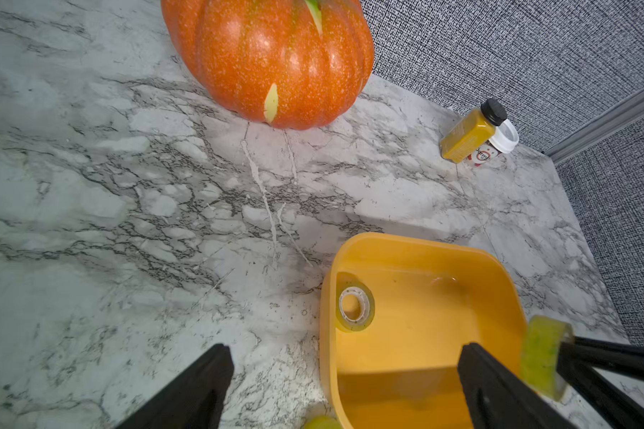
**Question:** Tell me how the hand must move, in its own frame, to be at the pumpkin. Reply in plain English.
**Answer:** The fingertips need to go 5.5 centimetres to the left, 11.1 centimetres up and 19.3 centimetres forward.

